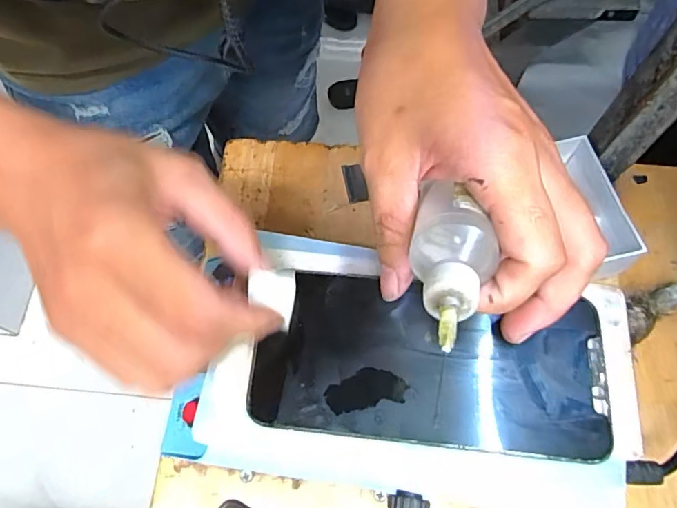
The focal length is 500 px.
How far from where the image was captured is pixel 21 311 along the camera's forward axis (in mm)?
1064

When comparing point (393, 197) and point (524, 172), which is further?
point (393, 197)

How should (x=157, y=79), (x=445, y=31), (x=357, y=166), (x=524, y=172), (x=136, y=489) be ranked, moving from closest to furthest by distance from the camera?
(x=524, y=172) < (x=445, y=31) < (x=357, y=166) < (x=157, y=79) < (x=136, y=489)

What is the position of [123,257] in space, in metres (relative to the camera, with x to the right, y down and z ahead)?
(-0.079, 0.001, 0.177)

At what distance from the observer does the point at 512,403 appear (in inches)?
8.70

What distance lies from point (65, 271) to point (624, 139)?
36.6 centimetres

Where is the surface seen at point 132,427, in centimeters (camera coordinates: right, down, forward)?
(-41.8, 35.3, 98.4)

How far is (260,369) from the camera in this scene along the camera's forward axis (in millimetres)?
224

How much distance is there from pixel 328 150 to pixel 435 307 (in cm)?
28.4

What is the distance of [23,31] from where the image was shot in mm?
385

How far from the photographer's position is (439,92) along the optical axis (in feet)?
0.673

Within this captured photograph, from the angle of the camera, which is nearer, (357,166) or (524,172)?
(524,172)

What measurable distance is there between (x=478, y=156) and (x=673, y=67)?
0.195 metres

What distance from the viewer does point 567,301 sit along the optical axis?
0.207 metres

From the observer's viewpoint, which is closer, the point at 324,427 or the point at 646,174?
the point at 324,427

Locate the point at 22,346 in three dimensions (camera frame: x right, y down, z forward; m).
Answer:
(-0.733, 0.214, 1.113)

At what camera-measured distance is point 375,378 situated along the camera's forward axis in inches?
8.84

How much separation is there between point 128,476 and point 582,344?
958mm

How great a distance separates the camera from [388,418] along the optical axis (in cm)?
21.7

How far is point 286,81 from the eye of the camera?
24.36 inches

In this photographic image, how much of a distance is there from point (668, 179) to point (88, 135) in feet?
1.444

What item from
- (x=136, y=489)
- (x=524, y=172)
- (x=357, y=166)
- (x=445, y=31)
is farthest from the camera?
(x=136, y=489)

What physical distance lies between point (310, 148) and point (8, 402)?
3.245ft
